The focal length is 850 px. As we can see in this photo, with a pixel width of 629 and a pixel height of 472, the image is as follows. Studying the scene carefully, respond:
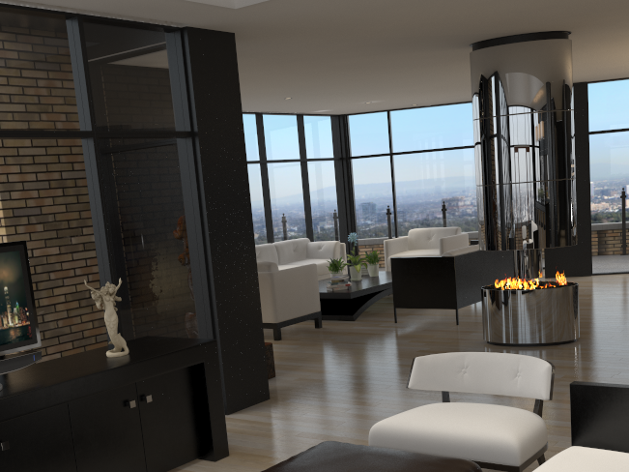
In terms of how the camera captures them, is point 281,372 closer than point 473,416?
No

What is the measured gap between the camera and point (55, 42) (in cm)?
530

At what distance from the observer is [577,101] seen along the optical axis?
12319 millimetres

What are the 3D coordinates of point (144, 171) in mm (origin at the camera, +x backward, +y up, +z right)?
(-5802, 420, -1132)

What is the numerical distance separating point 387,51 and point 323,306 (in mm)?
3651

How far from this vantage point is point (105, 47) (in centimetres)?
560

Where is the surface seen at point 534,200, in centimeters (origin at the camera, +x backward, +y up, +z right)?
(-763, 31, 195)

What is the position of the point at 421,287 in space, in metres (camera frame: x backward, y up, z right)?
(-9.45, -0.57, 1.19)

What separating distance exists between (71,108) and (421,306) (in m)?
5.14

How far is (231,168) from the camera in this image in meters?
6.34

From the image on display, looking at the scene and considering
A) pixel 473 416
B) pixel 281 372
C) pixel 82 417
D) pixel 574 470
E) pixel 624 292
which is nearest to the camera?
pixel 574 470

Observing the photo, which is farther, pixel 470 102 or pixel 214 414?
pixel 470 102

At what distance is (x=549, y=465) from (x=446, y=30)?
472 cm

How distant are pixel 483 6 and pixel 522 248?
2.35 metres

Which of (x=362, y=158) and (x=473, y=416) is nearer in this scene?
(x=473, y=416)

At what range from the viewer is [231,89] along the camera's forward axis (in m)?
6.37

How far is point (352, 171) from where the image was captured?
14573mm

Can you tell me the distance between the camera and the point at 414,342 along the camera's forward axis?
27.6 feet

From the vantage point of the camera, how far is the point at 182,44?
606 centimetres

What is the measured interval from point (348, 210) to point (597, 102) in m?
4.30

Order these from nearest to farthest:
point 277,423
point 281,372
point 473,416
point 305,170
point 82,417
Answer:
point 473,416 → point 82,417 → point 277,423 → point 281,372 → point 305,170

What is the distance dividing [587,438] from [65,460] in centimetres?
262

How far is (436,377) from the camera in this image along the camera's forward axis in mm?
4447
